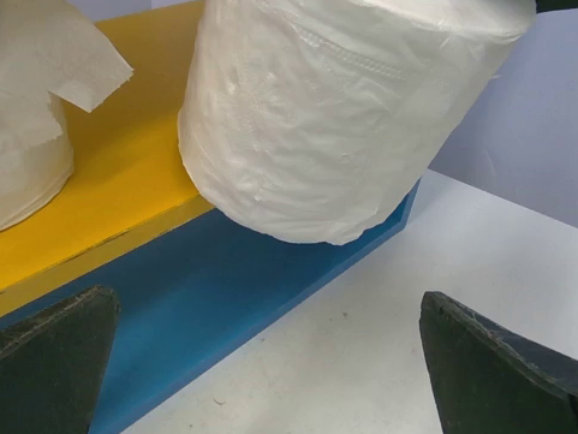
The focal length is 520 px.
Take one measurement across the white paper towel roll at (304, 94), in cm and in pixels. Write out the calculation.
Real span ≈ 10.5 cm
Opposite edges: (186, 94), (477, 94)
Span in the image = 477 − 186 = 291 px
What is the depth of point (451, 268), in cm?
41.9
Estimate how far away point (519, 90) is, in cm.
48.0
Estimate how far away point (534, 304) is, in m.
0.398
